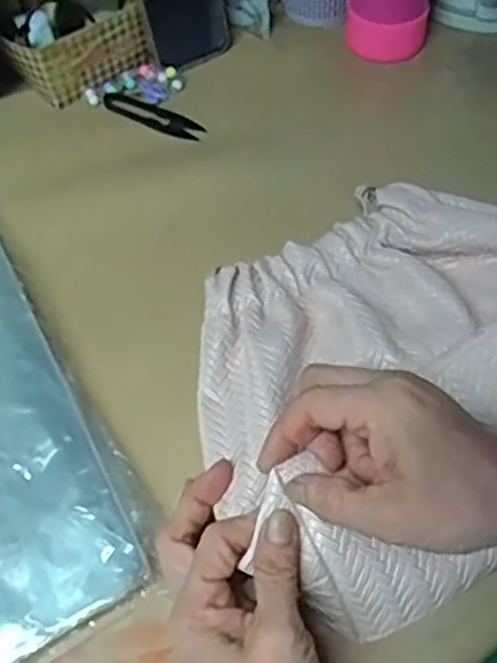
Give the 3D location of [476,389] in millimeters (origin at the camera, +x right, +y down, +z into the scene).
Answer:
(128, 32, 380)

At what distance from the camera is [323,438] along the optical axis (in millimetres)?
343

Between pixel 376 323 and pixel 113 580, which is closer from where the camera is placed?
pixel 113 580

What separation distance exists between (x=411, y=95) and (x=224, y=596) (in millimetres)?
487

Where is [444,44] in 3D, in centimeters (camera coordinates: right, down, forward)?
(19.1, -27.9, 64.2)

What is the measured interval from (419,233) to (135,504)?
0.247 meters

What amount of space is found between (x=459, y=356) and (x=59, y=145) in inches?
15.33

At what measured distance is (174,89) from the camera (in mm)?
632

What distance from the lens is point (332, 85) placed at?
64.8 centimetres

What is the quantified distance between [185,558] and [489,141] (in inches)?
18.14

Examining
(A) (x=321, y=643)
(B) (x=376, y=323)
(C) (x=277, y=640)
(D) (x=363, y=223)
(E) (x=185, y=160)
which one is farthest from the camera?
(E) (x=185, y=160)

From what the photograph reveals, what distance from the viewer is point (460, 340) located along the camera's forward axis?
404mm

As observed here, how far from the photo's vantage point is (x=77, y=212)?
1.783 feet

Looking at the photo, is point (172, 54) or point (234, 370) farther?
point (172, 54)

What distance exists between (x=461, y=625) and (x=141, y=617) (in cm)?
17.1

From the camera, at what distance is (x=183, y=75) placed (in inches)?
25.83

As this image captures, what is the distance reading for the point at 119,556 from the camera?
0.385m

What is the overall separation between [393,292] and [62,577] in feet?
0.842

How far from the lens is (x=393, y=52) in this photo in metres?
0.636

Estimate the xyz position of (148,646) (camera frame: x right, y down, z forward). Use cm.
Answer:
(-5.1, 16.2, 37.1)

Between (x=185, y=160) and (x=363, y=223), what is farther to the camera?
(x=185, y=160)

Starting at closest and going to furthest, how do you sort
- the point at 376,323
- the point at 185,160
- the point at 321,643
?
the point at 321,643 → the point at 376,323 → the point at 185,160

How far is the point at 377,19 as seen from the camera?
612 mm
